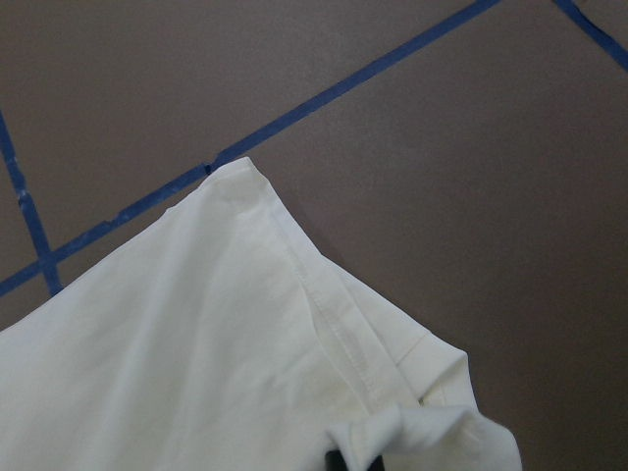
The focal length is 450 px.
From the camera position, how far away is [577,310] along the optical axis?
24.6 cm

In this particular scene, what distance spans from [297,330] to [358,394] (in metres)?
0.049

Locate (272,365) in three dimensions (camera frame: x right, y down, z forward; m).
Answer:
(-0.025, 0.075, 0.259)

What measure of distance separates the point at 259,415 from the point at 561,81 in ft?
0.906

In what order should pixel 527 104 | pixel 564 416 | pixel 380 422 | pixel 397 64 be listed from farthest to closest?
pixel 397 64 → pixel 527 104 → pixel 564 416 → pixel 380 422

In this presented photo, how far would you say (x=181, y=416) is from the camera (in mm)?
258

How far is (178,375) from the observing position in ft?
0.871

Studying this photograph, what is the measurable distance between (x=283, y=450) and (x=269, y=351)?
0.173 ft

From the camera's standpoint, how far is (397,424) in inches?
6.58

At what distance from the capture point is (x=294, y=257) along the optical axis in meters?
0.278

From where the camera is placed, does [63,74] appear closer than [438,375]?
No

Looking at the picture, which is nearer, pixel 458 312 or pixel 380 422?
pixel 380 422

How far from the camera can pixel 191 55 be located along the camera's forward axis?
34.6 centimetres

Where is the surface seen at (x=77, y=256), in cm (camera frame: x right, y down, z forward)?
(-16.0, 1.5, 30.5)

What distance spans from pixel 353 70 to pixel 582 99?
0.485 ft

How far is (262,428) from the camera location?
249mm

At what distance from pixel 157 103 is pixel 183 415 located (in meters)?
0.219

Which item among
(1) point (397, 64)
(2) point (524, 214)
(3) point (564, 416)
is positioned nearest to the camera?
(3) point (564, 416)

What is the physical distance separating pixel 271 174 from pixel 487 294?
153mm

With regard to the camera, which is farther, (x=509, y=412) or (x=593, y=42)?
(x=593, y=42)

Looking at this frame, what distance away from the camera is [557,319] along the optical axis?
9.68 inches

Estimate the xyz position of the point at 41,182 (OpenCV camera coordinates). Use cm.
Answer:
(-19.9, -3.8, 33.0)

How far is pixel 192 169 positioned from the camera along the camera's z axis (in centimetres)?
31.1
